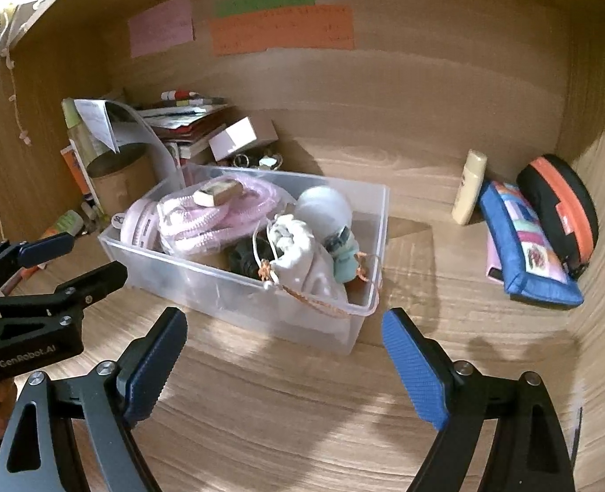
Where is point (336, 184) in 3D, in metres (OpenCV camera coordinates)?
(0.036, -0.065, 0.282)

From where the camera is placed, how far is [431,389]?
0.070 metres

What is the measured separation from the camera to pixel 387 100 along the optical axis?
0.310m

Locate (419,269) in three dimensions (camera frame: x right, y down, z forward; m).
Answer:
(0.129, 0.026, 0.280)

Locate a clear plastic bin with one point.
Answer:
(181, 275)

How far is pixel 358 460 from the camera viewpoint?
14.3cm

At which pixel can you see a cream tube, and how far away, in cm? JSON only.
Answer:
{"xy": [469, 187], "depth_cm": 29.5}

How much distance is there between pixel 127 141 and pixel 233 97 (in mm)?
174

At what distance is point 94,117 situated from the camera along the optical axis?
23.6 cm

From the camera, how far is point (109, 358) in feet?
0.644

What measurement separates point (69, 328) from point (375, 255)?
19.4 cm

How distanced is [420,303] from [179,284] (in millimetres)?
224

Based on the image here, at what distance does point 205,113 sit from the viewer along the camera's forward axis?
308 millimetres

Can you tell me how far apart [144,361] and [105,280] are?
0.091 meters

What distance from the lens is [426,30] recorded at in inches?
9.05

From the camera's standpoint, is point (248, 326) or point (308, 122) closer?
point (248, 326)

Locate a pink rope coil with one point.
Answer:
(216, 215)

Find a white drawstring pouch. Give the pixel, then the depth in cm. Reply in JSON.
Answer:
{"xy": [300, 251], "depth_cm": 19.0}

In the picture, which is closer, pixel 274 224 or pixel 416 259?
pixel 274 224

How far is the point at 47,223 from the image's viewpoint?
1.034 feet

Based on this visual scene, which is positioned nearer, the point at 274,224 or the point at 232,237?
the point at 232,237
